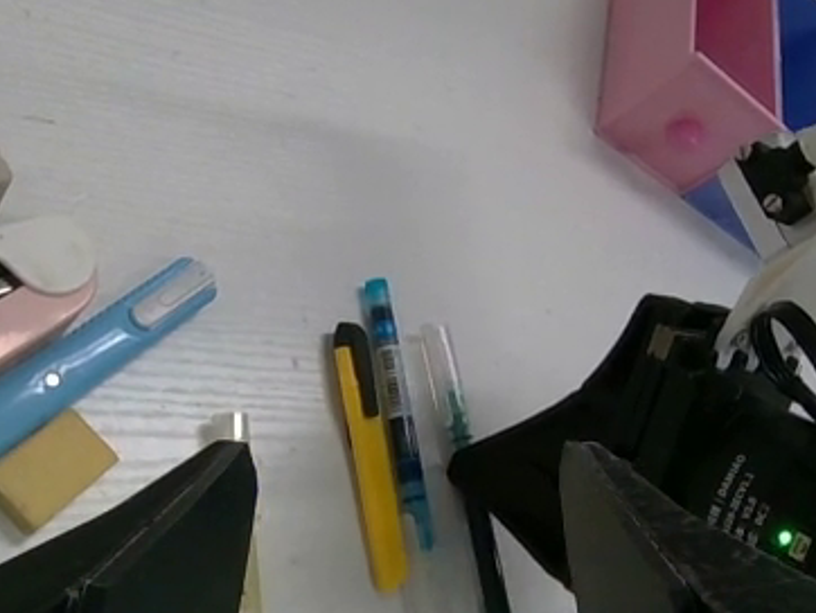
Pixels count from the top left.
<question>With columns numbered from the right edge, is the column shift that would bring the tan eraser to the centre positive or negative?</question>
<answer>negative</answer>
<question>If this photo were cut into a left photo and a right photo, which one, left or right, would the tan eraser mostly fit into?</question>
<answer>left</answer>
